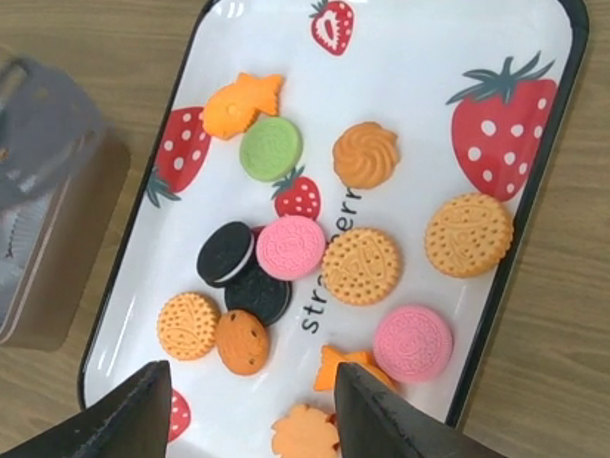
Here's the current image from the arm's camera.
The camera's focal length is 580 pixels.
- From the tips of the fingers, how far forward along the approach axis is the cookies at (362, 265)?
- Around 15.6 cm.
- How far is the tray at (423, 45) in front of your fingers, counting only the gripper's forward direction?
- Around 26.9 cm.
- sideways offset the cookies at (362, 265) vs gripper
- 6.7 cm to the right.
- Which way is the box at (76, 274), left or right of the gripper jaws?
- Left.
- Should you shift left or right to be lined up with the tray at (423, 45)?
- Right.
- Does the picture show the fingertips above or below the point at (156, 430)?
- Above.
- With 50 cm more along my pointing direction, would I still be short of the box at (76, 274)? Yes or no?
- No.
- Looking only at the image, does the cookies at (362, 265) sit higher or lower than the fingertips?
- Higher.
